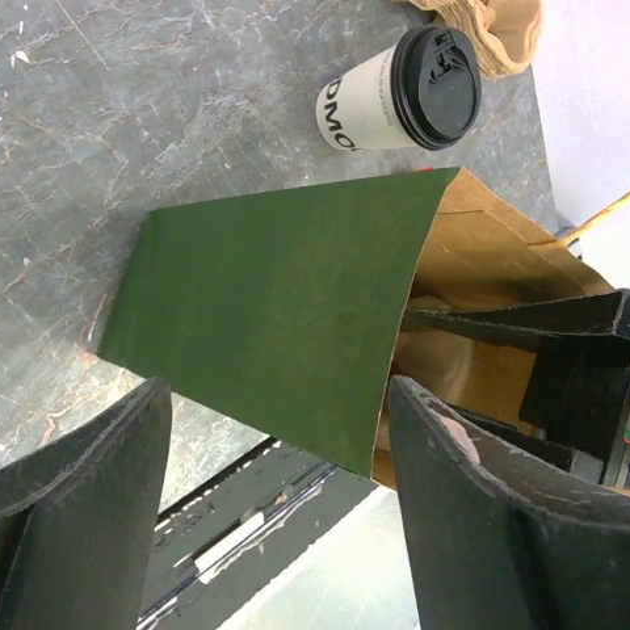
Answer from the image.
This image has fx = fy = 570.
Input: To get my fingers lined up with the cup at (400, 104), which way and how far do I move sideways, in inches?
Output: I'd say 3.4 in to the right.
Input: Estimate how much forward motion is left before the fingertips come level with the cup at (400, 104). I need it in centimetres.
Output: 29.5 cm forward.
